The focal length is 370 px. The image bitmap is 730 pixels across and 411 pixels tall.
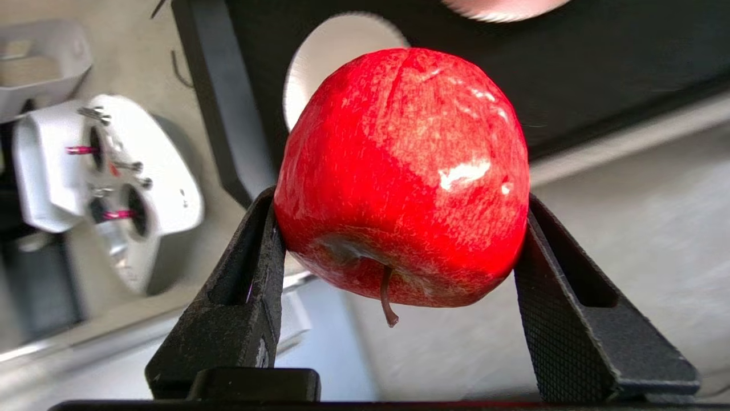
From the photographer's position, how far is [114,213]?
33.5cm

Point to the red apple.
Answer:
(402, 171)

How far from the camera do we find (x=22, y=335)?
0.576m

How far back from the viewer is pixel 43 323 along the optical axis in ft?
1.806
